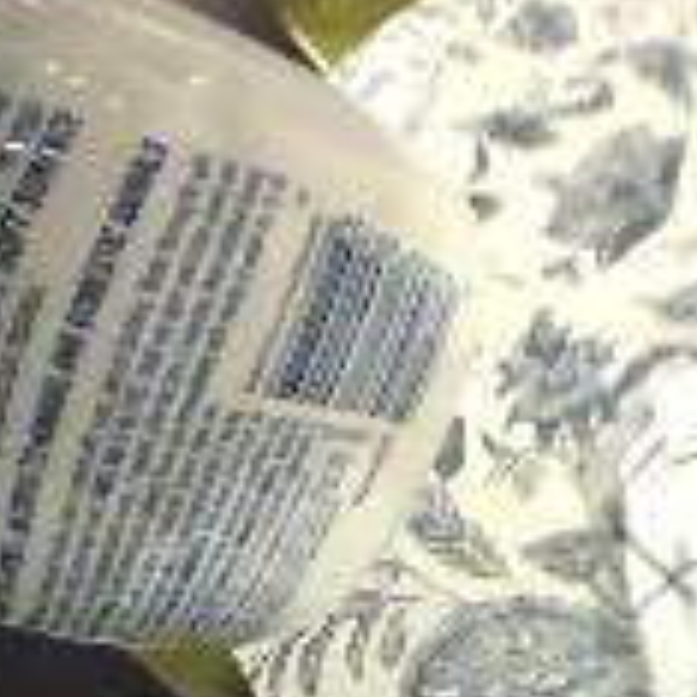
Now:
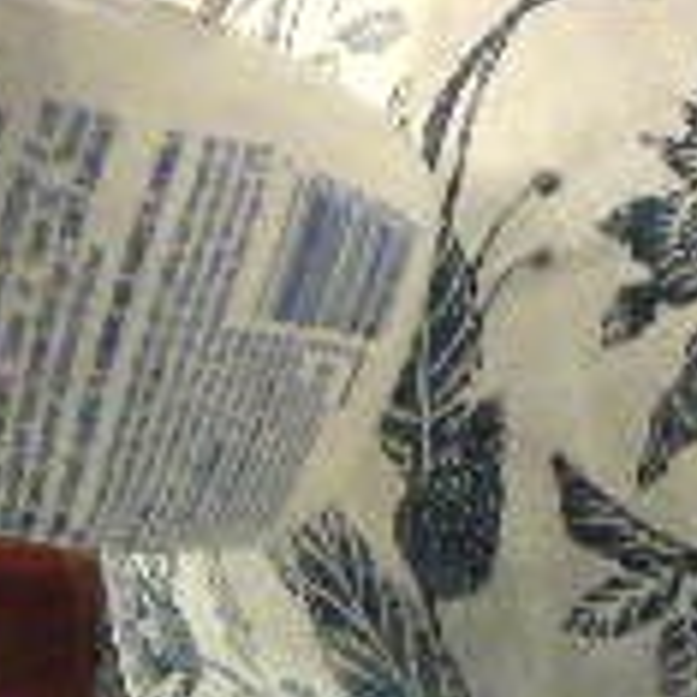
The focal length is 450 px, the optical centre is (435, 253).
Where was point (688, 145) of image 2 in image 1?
[520, 345]
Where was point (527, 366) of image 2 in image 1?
[471, 405]
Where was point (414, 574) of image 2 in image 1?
[436, 472]
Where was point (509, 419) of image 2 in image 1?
[466, 420]
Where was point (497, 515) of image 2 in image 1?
[463, 448]
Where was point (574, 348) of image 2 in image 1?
[485, 400]
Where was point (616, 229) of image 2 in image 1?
[497, 367]
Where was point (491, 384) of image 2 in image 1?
[460, 410]
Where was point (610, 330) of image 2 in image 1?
[495, 396]
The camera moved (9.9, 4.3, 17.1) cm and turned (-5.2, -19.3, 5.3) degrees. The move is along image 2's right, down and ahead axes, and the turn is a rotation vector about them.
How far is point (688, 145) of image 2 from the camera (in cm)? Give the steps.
Match in image 1: (520, 345)
Lens distortion: too large to triangulate
Estimated depth ≈ 7.0 cm
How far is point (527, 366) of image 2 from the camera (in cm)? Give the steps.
Match in image 1: (471, 405)
Lens distortion: small
With the camera's turn undone = (471, 405) rotated by (5.2, 19.3, -5.3) degrees = (644, 361)
Disparity in x = 644 - 527 = 117 px
Pixels from centre = 644 - 435 = 209 px
Depth = (focal length · move right - pixels from centre · move ahead) / disparity = (450 · 9.9 - 209 · 17.1) / 117 = (4455 - 3573.9) / 117 = 881.1 / 117 = 7.5 cm
